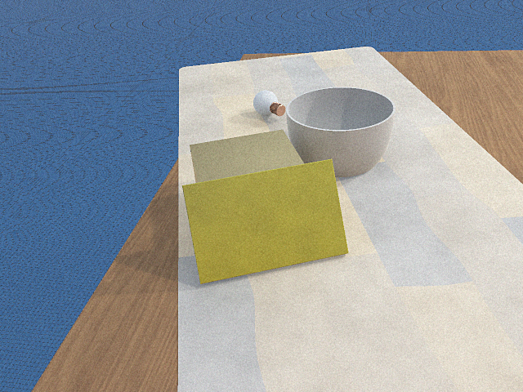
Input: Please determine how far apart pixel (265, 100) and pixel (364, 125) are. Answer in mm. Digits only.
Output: 127
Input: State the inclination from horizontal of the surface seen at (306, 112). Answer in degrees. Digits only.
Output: 84
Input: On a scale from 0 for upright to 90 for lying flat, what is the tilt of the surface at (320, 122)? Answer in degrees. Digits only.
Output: 17
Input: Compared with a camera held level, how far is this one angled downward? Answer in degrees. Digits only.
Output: 33
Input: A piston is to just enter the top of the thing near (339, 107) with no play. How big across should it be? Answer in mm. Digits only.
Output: 100
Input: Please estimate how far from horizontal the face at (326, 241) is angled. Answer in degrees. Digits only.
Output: 58
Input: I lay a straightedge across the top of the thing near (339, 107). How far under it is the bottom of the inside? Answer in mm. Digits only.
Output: 52
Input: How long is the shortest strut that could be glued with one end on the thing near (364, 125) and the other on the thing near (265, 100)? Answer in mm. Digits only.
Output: 57
